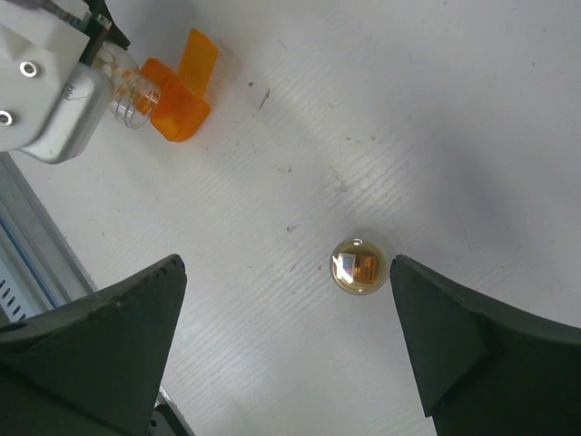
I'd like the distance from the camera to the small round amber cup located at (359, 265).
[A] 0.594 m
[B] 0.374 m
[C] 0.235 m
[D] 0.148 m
C

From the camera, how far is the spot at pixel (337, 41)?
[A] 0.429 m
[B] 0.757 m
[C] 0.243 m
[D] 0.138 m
C

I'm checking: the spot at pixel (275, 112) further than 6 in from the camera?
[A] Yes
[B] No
A

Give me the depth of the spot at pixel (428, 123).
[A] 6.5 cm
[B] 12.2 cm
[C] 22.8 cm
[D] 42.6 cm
C

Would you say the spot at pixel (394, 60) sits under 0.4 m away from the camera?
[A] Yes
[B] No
A

